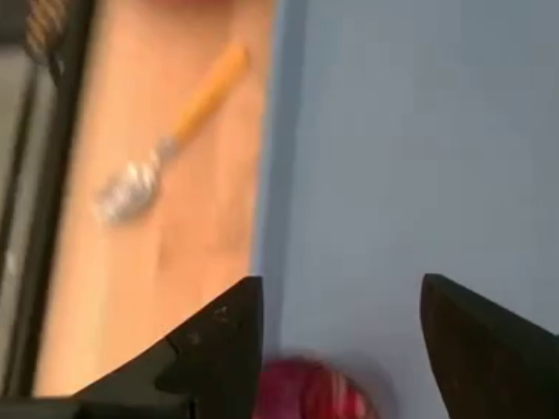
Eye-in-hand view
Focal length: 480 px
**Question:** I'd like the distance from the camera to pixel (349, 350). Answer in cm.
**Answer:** 32.8

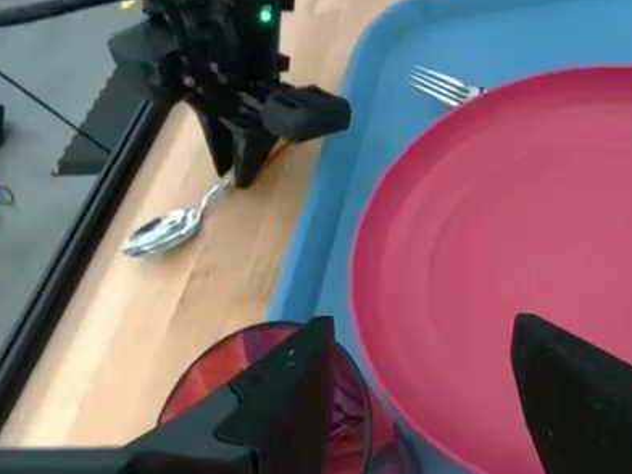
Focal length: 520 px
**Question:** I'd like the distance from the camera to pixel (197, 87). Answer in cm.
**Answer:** 34.2

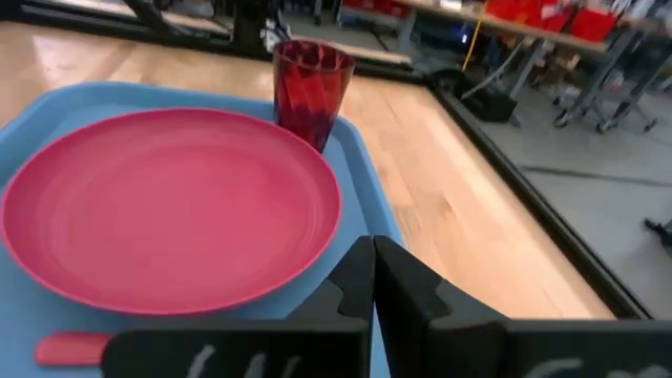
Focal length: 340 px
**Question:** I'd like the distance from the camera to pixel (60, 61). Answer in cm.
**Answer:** 45.3

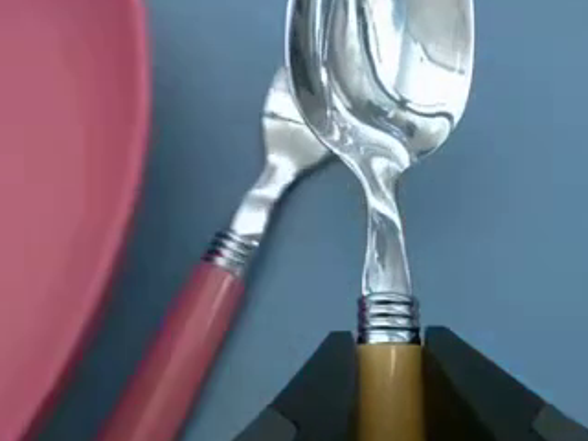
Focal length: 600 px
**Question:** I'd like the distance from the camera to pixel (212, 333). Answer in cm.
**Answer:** 13.6

